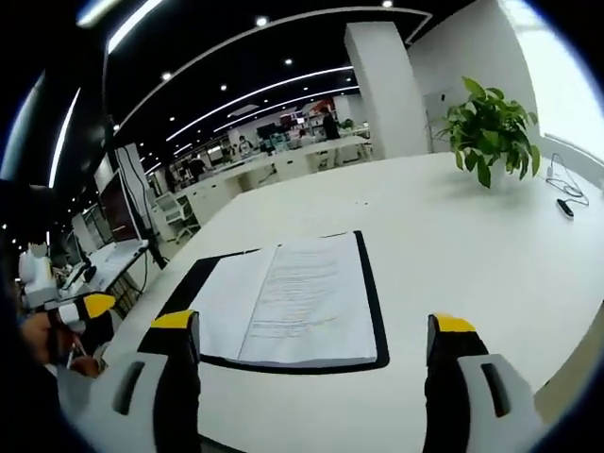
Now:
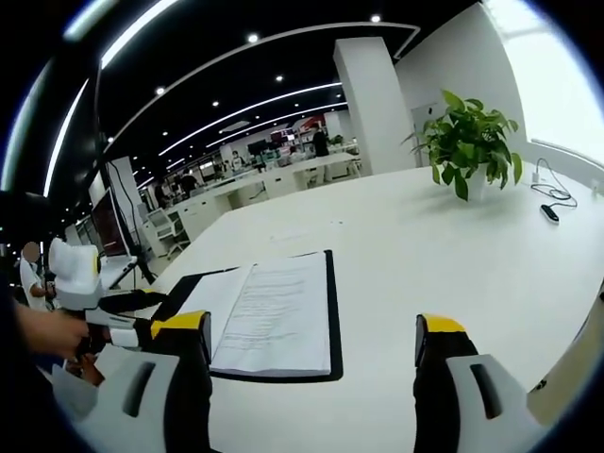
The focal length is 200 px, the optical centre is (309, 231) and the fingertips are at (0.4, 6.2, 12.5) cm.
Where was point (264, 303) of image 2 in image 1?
[296, 286]
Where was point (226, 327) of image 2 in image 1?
[253, 313]
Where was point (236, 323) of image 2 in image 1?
[265, 309]
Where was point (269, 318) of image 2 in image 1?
[303, 302]
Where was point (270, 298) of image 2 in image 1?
[302, 281]
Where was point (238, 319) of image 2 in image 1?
[267, 304]
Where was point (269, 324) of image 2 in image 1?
[304, 309]
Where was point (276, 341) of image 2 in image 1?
[314, 327]
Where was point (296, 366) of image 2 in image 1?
[339, 354]
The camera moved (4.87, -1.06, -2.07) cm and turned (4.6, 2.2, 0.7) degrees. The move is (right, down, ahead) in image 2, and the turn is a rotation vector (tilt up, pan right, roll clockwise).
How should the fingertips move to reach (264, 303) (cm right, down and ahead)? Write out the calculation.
Match in image 1: (296, 286)
Lens distortion: too large to triangulate
Depth by eye ≈ 35.0 cm
Right of the camera ≈ -8.4 cm
Down from the camera ≈ 13.4 cm
Offset = (right, down, depth) − fingertips = (-8.4, 13.4, 35.0) − (0.4, 6.2, 12.5) = (-8.8, 7.2, 22.5) cm
If I closed now, would that point be between the fingertips? no
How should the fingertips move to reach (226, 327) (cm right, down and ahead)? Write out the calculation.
Match in image 1: (253, 313)
Lens distortion: too large to triangulate
Depth by eye ≈ 31.0 cm
Right of the camera ≈ -15.2 cm
Down from the camera ≈ 17.3 cm
Offset = (right, down, depth) − fingertips = (-15.2, 17.3, 31.0) − (0.4, 6.2, 12.5) = (-15.6, 11.1, 18.5) cm
If I closed now, would that point be between the fingertips? no
